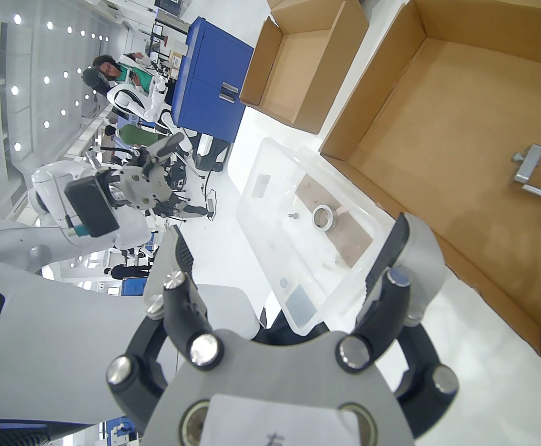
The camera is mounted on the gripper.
Pixel (341, 385) lies at roughly 5.1 cm from the camera.
Pixel (423, 136) lies at roughly 25.7 cm from the camera.
Pixel (208, 100) lies at roughly 127.4 cm from the camera.
Pixel (319, 284) lies at roughly 37.2 cm from the camera.
Pixel (120, 299) lies at roughly 39.5 cm from the camera.
Pixel (181, 324) lies at roughly 6.7 cm from the camera.
Pixel (381, 151) sits 29.8 cm from the camera.
The direct distance between pixel (341, 385) and pixel (120, 299) works out to 50.6 cm.
